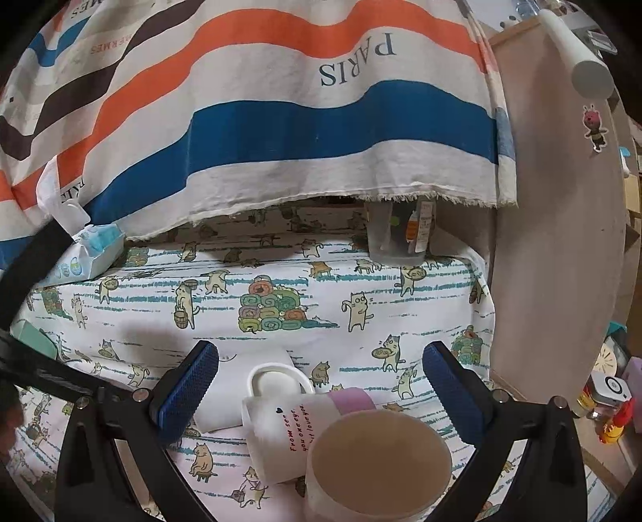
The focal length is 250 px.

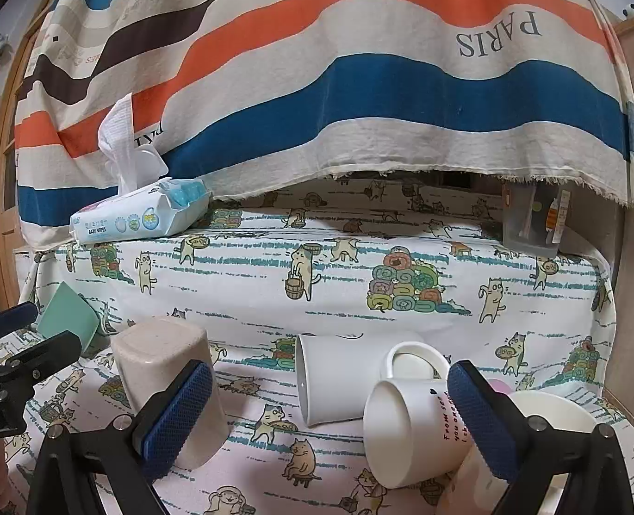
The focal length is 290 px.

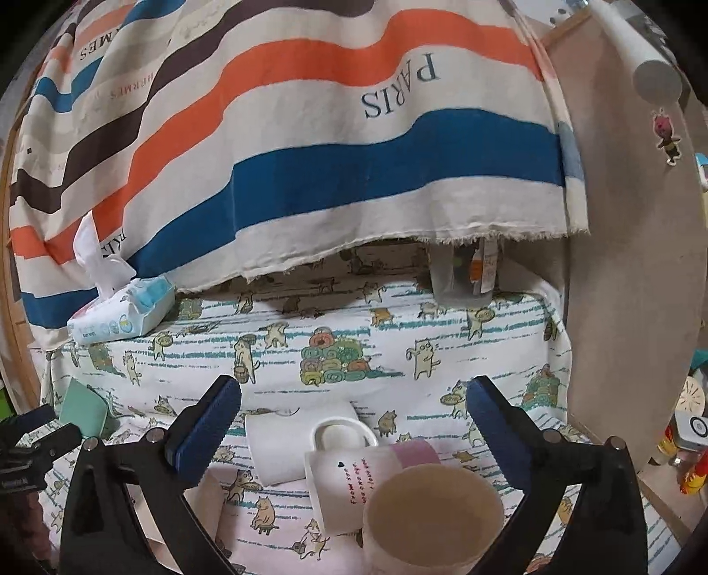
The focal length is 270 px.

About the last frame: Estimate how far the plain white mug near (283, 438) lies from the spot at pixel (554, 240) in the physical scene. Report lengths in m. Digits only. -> 0.389
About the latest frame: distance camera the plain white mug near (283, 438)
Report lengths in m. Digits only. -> 0.221
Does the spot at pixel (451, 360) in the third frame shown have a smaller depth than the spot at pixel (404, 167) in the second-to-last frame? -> No.
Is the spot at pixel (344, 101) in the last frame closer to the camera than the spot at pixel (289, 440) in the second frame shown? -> No.
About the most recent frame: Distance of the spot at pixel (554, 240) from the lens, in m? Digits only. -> 0.278
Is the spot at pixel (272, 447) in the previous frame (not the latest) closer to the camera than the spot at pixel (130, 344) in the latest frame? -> Yes.
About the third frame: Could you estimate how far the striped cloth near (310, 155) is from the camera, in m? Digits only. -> 0.225
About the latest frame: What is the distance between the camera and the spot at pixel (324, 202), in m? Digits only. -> 0.243
